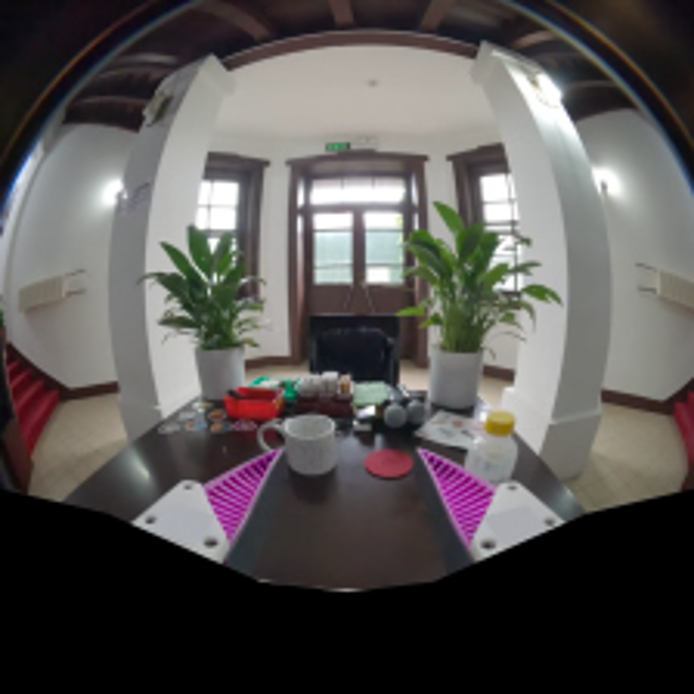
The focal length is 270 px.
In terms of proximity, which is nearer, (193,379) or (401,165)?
(193,379)

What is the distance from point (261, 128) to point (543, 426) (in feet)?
13.674

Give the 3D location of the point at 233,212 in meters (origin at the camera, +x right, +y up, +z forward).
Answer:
(-1.600, 1.880, 3.234)

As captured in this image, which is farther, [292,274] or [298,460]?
[292,274]

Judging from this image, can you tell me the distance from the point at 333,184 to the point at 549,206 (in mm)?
3267

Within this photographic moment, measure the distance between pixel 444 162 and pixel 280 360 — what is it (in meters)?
3.606

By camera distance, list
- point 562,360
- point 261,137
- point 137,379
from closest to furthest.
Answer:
point 562,360
point 137,379
point 261,137

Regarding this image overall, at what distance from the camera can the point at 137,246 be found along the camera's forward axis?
3.339 feet

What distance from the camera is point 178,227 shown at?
4.119 feet

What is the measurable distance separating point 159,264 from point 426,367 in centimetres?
322.3

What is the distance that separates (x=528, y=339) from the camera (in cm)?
127.2

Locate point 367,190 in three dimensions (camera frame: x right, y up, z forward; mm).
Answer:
(274, 2212, 3404)

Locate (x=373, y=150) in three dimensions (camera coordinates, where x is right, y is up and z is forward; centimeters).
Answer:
(34.6, 265.4, 295.6)

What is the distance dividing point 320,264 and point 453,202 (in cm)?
204.2

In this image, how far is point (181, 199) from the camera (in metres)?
1.216

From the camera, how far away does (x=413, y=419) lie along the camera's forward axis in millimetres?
590

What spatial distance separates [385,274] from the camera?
11.963 feet

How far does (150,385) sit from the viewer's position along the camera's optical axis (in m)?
1.186

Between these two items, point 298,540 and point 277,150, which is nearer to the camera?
point 298,540

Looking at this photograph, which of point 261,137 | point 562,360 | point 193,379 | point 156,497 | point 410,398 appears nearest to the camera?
point 156,497

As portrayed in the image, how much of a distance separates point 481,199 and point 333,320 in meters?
3.018

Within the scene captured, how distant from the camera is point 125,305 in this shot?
1092 mm

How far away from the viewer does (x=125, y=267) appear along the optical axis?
1.046 m
